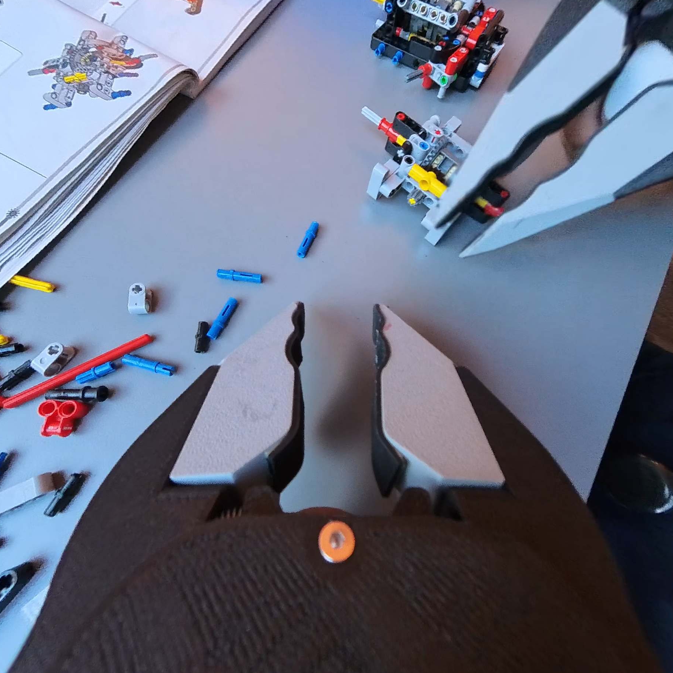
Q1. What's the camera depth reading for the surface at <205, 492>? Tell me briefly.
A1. Around 6.2 centimeters.

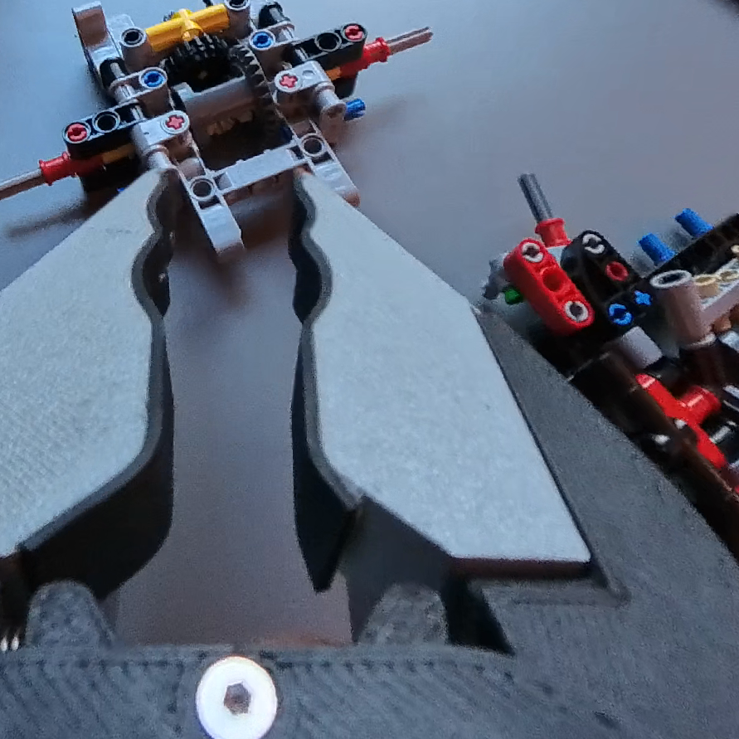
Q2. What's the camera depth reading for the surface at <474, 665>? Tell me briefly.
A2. Around 6.0 centimeters.

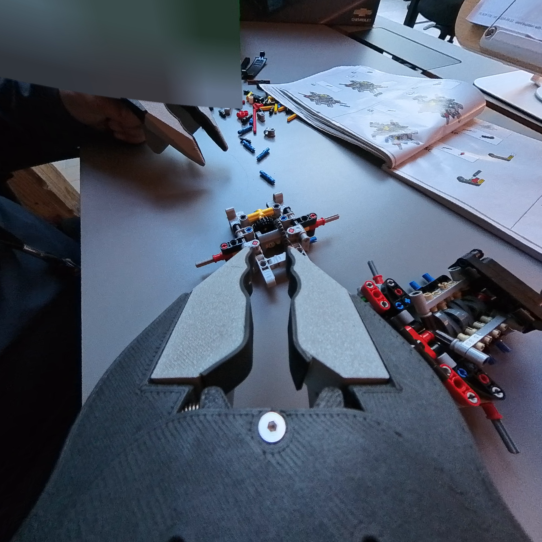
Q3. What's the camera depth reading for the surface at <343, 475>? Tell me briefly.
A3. Around 4.3 centimeters.

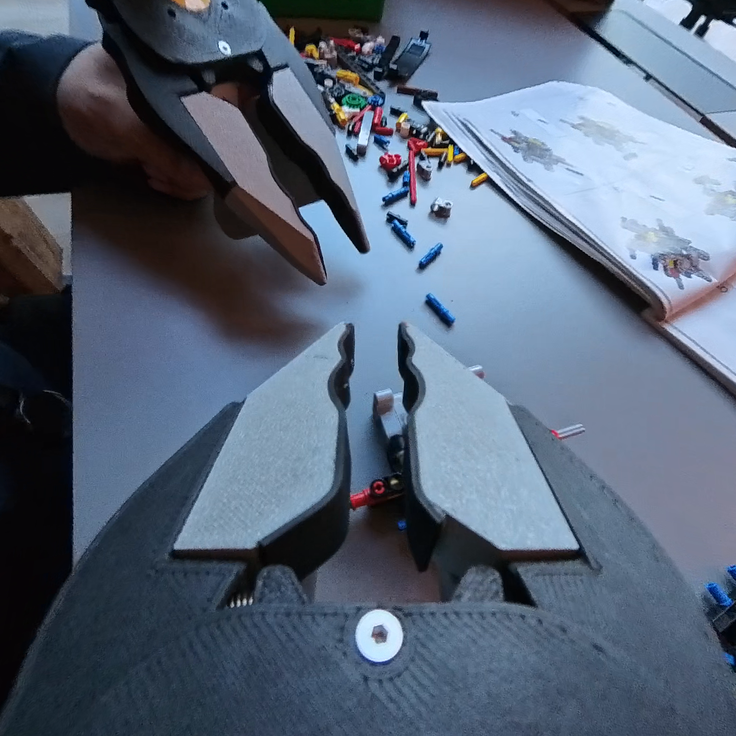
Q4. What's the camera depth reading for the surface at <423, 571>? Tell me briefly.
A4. Around 17.1 centimeters.

